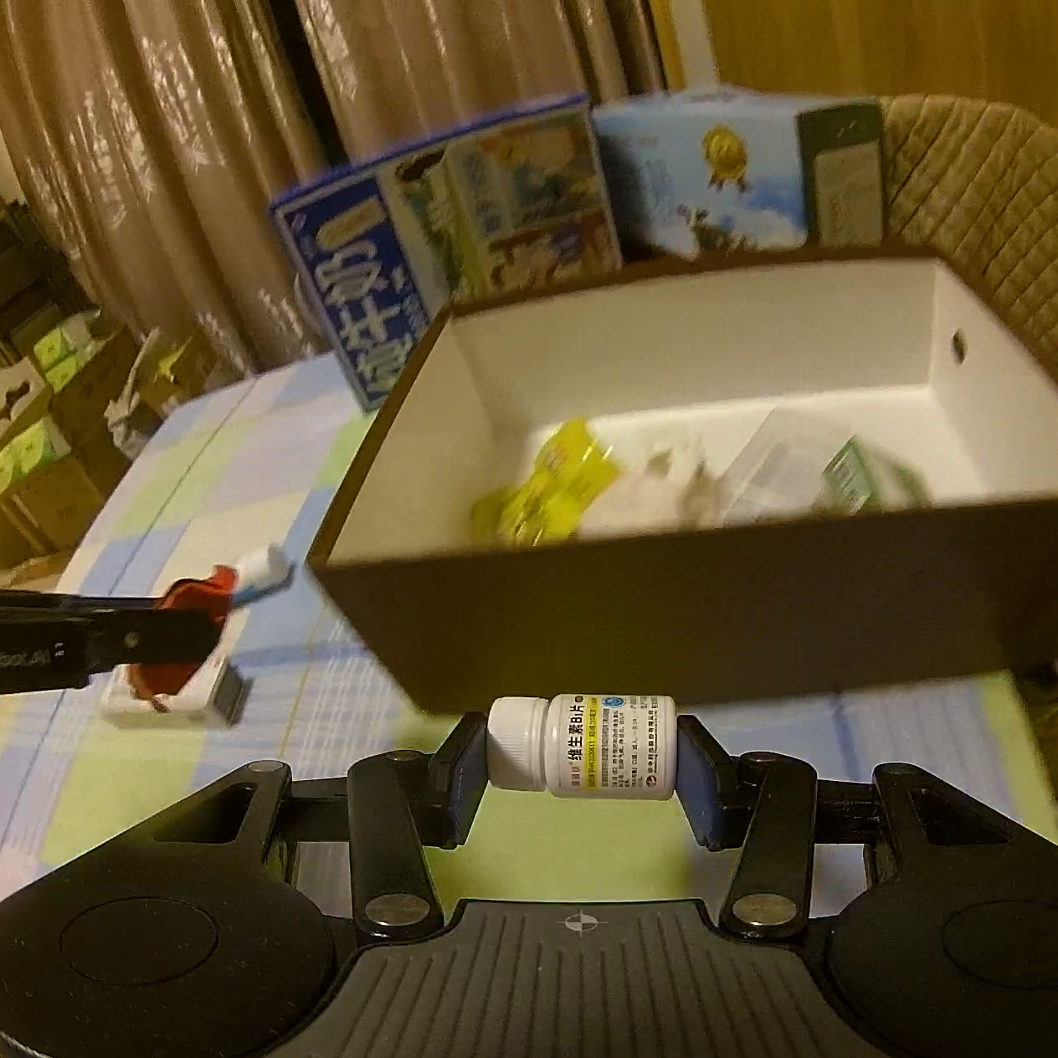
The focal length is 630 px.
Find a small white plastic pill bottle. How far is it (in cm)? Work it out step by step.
Position in the image: (570, 746)
Endpoints: (581, 796), (583, 695)
Apparent span = sqrt((583 - 581)^2 + (796 - 695)^2) = 101 px
True span: about 2.2 cm
Depth = focal length * true span / apparent span = 630 * 2.2 / 101 = 13.7 cm
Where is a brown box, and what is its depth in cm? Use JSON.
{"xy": [881, 346], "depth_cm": 38.7}
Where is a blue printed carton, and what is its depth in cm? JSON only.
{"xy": [495, 206], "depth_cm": 46.7}
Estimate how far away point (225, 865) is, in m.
0.059
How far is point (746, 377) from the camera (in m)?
0.424
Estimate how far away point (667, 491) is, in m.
0.283
